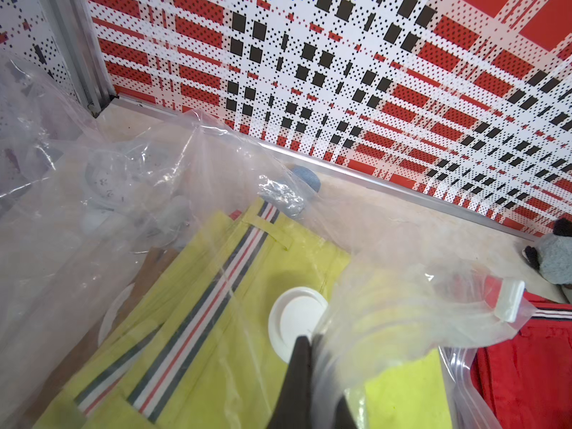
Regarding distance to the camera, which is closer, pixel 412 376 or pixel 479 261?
pixel 412 376

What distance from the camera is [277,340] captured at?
19.3cm

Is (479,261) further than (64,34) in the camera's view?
Yes

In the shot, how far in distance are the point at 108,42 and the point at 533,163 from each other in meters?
0.844

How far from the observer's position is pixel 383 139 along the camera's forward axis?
491mm

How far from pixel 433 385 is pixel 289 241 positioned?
0.191 m

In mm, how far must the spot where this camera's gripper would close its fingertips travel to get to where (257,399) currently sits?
106

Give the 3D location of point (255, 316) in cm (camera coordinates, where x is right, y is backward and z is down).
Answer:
(-2.4, -19.8, 7.7)

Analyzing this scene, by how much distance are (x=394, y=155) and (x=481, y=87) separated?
0.184m

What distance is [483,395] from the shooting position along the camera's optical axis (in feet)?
1.030

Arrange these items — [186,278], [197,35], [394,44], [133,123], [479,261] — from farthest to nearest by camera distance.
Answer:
[479,261] → [133,123] → [197,35] → [394,44] → [186,278]

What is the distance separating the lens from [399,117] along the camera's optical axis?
44.6 centimetres

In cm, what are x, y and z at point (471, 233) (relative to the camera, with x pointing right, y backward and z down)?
(43.6, -52.4, 4.1)

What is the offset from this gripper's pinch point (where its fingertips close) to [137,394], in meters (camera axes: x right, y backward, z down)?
(-0.093, -0.052, 0.047)

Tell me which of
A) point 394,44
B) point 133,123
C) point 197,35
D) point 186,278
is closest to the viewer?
point 186,278

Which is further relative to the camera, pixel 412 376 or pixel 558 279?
pixel 558 279

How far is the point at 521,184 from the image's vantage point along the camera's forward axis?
20.75 inches

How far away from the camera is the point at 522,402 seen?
308 mm

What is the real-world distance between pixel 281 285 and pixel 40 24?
0.447 meters

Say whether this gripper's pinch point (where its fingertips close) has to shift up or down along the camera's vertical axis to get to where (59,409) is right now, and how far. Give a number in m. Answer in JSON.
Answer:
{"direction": "down", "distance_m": 0.052}

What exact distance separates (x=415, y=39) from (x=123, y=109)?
48.5 centimetres

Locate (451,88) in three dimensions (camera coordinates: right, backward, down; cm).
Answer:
(28.8, -38.9, -20.5)

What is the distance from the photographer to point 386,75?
38.9 centimetres

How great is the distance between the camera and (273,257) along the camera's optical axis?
232mm

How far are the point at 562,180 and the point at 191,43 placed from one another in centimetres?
82.1

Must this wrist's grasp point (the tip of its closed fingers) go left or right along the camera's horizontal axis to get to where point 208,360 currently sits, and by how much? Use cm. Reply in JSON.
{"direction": "left", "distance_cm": 6.0}

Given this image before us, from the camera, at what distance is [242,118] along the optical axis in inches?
19.19
